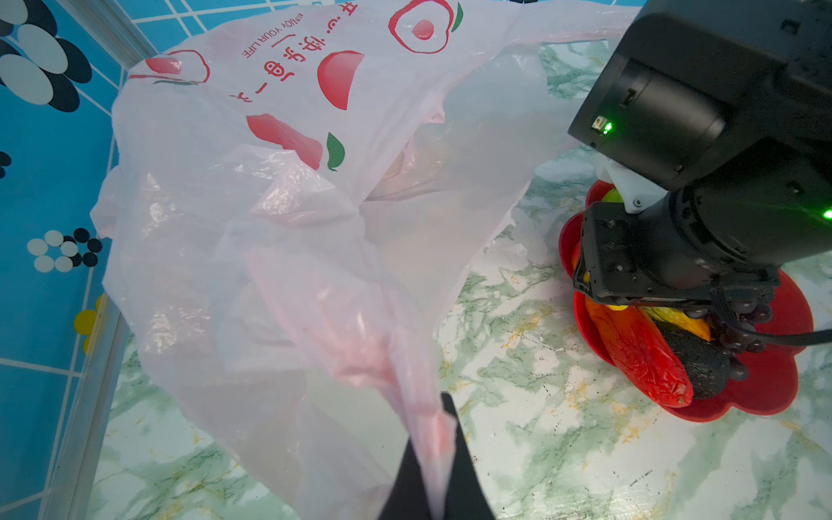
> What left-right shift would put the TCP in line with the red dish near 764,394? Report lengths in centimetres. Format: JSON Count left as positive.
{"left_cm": -30.9}
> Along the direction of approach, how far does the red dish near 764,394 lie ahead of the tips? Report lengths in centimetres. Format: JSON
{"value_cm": 11.6}
